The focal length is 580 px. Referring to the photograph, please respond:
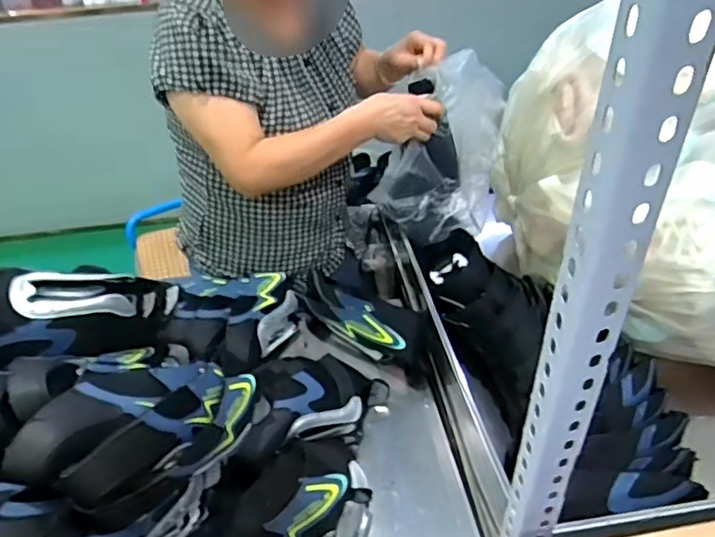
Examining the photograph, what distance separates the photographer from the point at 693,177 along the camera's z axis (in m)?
0.65

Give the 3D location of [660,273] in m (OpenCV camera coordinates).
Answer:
(0.363, 0.006, 0.695)

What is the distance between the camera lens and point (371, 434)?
821 millimetres

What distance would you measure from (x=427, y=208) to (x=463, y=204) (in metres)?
0.07

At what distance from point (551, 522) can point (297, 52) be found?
82.0cm

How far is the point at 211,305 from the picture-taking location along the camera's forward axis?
835 millimetres

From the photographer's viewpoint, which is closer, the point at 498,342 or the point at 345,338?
the point at 498,342

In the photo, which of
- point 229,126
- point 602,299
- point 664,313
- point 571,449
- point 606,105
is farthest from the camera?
point 229,126

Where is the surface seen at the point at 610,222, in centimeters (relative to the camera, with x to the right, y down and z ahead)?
(14.7, -2.7, 33.7)

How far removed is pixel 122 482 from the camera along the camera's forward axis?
0.47 m

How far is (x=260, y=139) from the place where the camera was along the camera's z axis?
0.91 m

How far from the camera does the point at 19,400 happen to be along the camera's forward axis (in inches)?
20.83

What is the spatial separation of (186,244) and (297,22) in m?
0.46

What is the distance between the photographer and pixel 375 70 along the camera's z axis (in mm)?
1106

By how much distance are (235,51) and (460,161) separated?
0.41m

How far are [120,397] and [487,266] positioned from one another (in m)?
0.55

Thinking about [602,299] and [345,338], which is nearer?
[602,299]

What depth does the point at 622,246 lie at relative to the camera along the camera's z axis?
1.132 ft

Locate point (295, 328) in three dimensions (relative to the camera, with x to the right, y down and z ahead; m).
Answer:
(-0.101, 0.098, 0.955)

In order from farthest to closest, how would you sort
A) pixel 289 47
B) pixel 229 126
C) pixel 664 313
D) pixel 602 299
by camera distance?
pixel 289 47
pixel 229 126
pixel 664 313
pixel 602 299

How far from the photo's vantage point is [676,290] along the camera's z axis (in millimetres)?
690

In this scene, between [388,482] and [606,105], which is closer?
[606,105]

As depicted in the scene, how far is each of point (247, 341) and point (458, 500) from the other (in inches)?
13.90
